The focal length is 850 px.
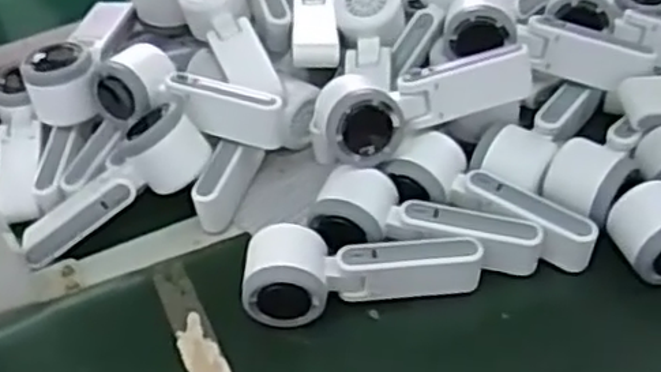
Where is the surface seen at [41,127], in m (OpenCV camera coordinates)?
(-0.254, -0.051, 0.746)

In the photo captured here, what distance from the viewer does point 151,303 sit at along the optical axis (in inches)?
24.72

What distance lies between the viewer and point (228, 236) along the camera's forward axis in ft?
2.20

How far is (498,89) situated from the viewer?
25.54 inches

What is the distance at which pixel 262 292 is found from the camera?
1.905ft

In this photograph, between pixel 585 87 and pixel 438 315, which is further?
pixel 585 87

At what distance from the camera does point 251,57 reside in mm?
716

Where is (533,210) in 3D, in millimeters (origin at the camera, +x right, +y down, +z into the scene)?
(146, 18, 608)

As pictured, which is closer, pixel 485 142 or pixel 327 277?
pixel 327 277

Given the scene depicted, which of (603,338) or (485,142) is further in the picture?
(485,142)

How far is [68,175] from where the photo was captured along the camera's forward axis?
0.69m

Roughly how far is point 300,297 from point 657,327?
0.826 ft

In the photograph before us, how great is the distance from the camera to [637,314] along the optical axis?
0.60 meters

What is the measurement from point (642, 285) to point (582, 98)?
0.546 feet

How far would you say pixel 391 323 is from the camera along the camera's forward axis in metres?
0.60

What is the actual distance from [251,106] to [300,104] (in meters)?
0.06

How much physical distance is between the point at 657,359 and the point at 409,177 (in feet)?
0.71

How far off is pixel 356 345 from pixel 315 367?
3.3cm

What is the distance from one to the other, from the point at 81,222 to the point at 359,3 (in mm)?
291

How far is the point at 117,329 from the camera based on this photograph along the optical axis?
0.61m

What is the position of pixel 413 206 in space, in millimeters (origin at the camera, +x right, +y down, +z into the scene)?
(60, 15, 615)
